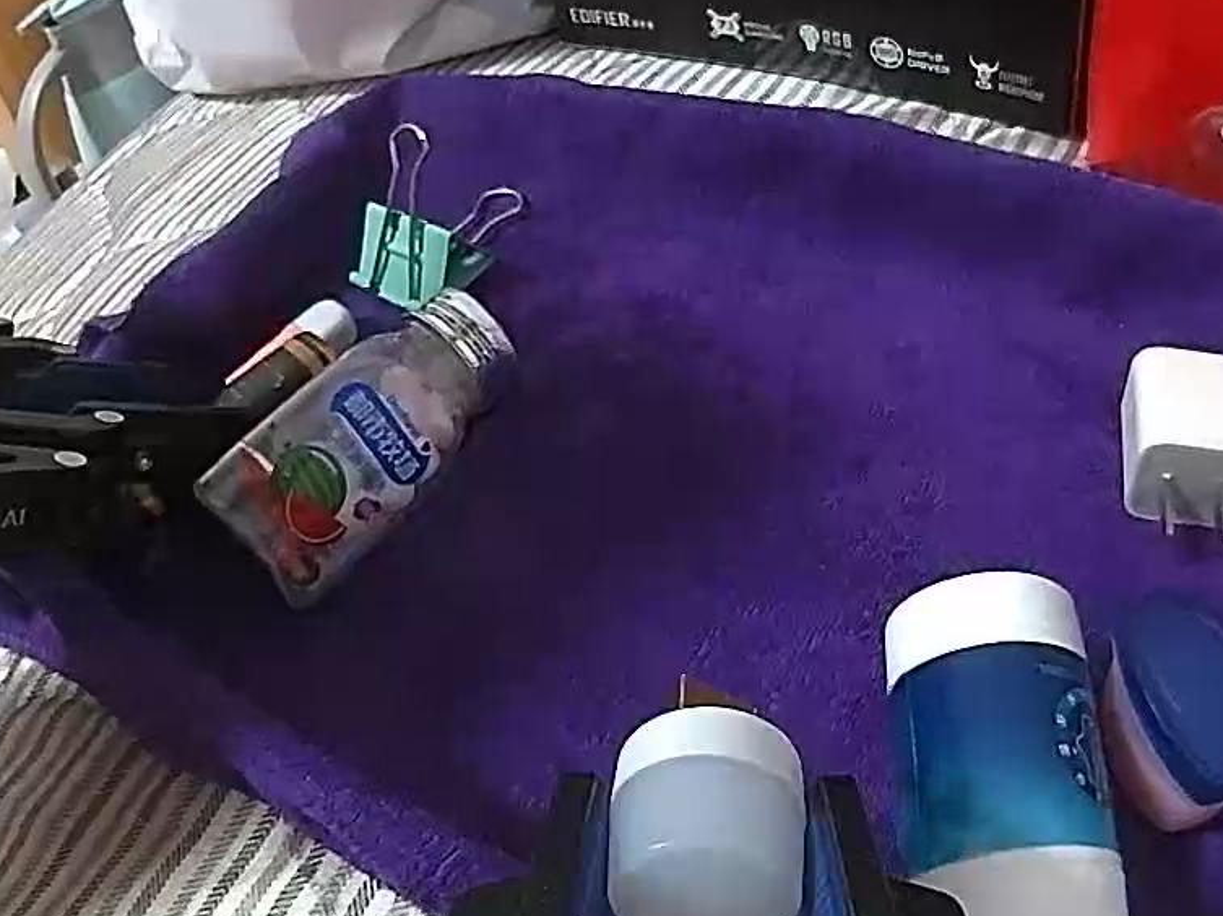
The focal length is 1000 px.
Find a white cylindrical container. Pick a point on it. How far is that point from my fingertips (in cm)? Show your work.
Where the fingertips would meet: at (717, 825), depth ≈ 12.9 cm
White cylindrical container: at (708, 782), depth ≈ 10.7 cm
Ahead = object depth - fingertip depth = 10.7 - 12.9 = -2.2 cm
Right of the fingertips ≈ -0.1 cm
Down from the fingertips ≈ -1.1 cm
Total distance = √(ahead² + right² + down²) = √((-2.2)² + (-0.1)² + (-1.1)²) = 2.5 cm
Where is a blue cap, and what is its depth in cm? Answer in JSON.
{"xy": [1196, 687], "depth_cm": 14.6}
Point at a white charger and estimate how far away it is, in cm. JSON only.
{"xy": [1188, 416], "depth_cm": 18.7}
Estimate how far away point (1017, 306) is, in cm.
24.1
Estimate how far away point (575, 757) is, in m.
0.19
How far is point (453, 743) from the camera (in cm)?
19.9
